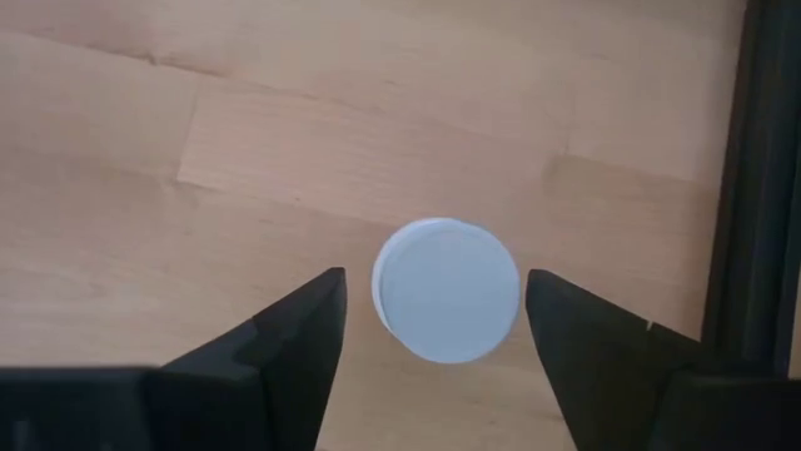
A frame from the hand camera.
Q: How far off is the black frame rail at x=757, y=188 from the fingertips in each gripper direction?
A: Right 14.1cm; up 1.0cm; forward 6.9cm.
